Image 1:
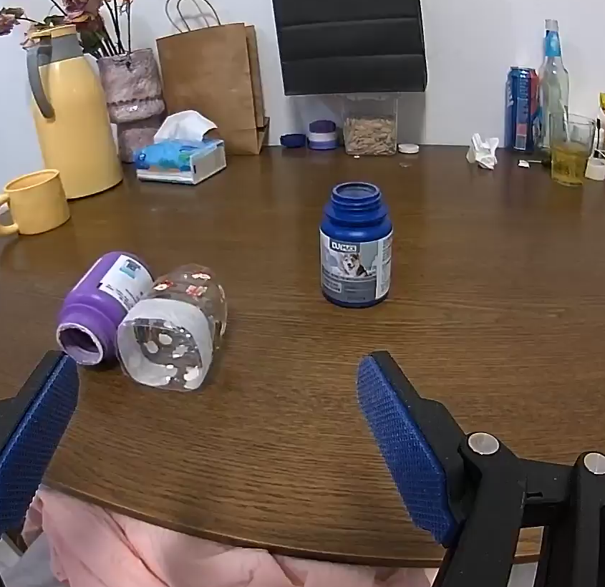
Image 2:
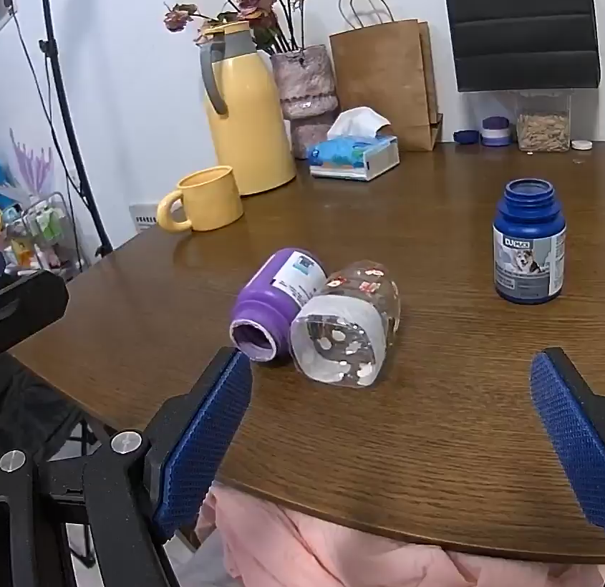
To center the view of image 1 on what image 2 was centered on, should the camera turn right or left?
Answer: Left
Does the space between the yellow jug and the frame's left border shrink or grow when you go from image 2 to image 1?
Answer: Shrink
